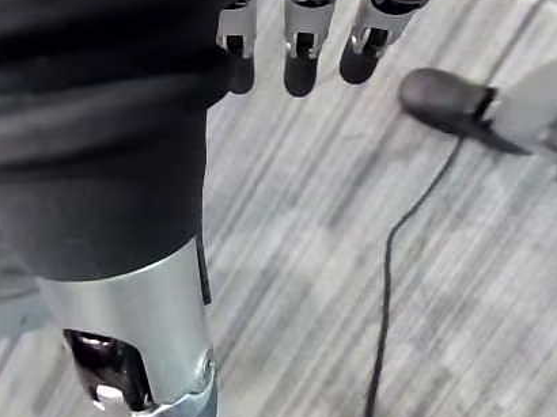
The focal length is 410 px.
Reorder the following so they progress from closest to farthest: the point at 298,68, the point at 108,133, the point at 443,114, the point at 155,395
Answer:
the point at 108,133
the point at 155,395
the point at 298,68
the point at 443,114

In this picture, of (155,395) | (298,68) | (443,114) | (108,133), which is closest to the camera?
(108,133)

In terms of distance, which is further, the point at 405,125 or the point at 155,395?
the point at 405,125

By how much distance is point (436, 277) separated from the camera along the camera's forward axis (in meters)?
0.56

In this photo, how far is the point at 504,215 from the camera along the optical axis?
21.14 inches

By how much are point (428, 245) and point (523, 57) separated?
260 millimetres

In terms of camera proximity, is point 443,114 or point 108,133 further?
point 443,114

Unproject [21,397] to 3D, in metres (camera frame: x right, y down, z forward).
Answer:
(-0.497, 0.364, 0.781)

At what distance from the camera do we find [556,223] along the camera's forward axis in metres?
0.53

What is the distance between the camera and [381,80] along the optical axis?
569 mm

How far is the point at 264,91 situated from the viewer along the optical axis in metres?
0.61

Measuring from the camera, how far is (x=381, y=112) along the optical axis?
570 mm

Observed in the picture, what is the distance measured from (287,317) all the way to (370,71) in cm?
47.8

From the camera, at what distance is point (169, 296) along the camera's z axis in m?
0.07

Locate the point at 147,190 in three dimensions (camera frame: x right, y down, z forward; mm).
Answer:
(-19, -3, 59)

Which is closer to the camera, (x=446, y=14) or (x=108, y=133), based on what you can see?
(x=108, y=133)

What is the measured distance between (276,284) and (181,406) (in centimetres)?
52.3

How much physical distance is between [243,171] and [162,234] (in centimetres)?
56.2

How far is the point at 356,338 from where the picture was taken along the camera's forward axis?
57.8 cm

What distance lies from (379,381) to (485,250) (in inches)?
8.60

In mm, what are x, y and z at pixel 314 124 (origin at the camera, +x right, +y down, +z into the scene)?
(52, -123, 592)

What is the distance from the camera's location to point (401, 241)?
0.57 m

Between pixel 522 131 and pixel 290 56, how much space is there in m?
0.38
